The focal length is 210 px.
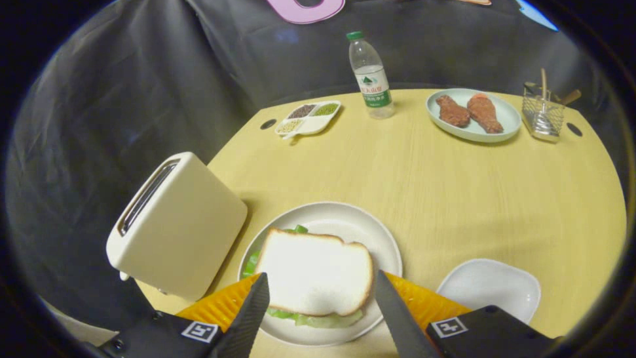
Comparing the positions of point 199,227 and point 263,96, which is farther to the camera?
point 263,96

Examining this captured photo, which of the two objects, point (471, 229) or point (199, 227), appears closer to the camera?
point (471, 229)

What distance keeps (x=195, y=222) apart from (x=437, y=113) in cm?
48.8

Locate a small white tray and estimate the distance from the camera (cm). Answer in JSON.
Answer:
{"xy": [490, 286], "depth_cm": 14.6}

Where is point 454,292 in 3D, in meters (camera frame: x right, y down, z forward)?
(0.147, 0.136, 0.164)

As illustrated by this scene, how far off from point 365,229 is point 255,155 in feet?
1.17

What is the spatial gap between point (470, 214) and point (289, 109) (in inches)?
24.27

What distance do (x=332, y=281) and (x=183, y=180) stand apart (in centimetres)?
23.5

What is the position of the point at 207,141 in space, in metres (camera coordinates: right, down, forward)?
(-0.448, -0.179, 0.779)

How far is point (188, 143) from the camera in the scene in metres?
0.72

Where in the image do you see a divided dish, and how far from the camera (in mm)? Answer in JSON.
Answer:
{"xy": [308, 119], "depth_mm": 522}

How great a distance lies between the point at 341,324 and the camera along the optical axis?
17.7 centimetres

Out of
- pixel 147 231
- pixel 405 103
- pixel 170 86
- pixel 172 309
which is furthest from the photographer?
pixel 170 86

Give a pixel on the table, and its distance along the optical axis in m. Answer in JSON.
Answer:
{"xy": [457, 187], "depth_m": 0.264}

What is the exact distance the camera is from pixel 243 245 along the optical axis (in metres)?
0.32

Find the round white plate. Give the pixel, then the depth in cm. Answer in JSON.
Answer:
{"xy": [382, 239], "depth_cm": 24.1}

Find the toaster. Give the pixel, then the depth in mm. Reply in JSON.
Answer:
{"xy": [178, 226], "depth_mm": 234}

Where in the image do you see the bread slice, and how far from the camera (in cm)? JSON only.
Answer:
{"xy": [316, 271], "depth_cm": 21.6}

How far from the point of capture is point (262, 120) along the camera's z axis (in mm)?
679

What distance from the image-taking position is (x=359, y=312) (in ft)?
0.59

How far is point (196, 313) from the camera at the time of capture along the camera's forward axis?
7.6cm

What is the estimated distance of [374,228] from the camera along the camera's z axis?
254 millimetres

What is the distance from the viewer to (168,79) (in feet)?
1.91
